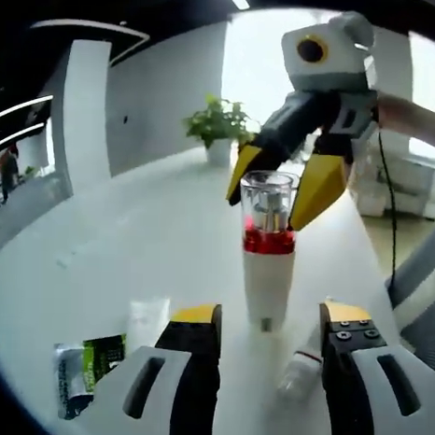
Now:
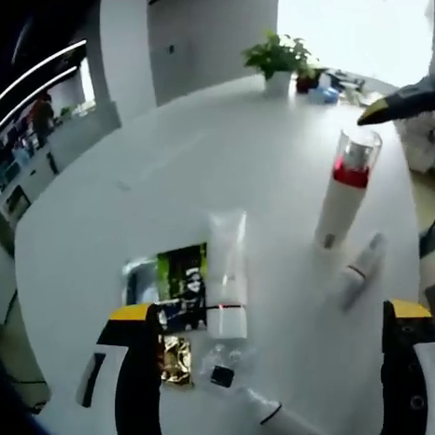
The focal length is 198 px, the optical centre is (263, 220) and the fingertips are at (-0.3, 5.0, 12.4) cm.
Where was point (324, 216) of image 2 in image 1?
[249, 296]
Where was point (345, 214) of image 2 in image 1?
[276, 289]
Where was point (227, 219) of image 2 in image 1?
[149, 307]
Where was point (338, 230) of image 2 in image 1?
[273, 310]
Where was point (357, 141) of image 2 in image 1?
[266, 190]
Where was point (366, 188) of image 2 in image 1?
[294, 251]
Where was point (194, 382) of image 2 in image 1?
out of view
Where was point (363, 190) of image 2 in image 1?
[291, 256]
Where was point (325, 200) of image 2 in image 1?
[245, 277]
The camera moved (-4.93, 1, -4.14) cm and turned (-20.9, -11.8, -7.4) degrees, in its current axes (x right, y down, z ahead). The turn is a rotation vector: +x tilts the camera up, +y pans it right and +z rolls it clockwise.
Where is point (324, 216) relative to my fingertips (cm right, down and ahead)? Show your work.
In image 1: (249, 296)
Lens distortion: too large to triangulate
Estimated depth: about 21.9 cm
Right of the camera: about 7.0 cm
Down from the camera: about -0.5 cm
From the fingertips = (right, down, depth) - fingertips = (7.0, -0.5, 21.9) - (-0.3, 5.0, 12.4) = (7.3, -5.5, 9.5) cm
Is that point where the fingertips would close? no
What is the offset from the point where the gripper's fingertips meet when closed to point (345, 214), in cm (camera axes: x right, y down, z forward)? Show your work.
In image 1: (276, 289)
Lens distortion: too large to triangulate
Estimated depth: about 19.6 cm
Right of the camera: about 8.7 cm
Down from the camera: about -0.7 cm
From the fingertips = (right, down, depth) - fingertips = (8.7, -0.7, 19.6) - (-0.3, 5.0, 12.4) = (9.0, -5.7, 7.2) cm
Is that point where the fingertips would close? no
